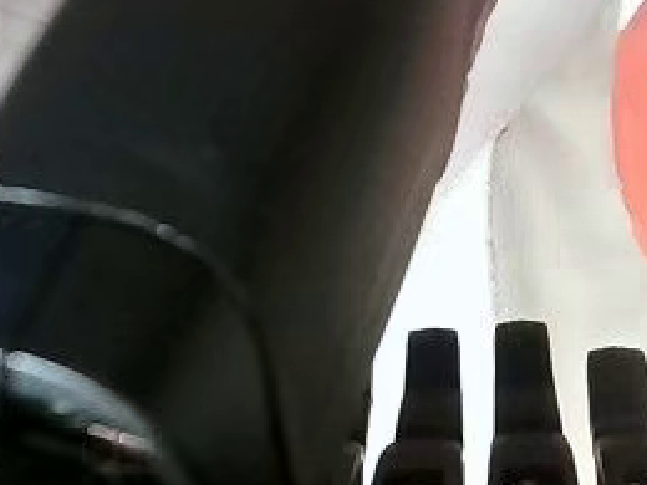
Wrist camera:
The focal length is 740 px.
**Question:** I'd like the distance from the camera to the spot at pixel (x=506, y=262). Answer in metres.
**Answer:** 0.541

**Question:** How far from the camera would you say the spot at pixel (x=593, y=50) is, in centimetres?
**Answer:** 53.0

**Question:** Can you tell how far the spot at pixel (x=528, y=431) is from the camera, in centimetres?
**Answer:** 12.6

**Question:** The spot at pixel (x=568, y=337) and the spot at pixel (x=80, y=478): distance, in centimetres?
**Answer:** 41.0

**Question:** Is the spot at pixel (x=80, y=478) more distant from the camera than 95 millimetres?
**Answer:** no

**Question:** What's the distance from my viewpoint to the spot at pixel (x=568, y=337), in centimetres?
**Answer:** 43.2

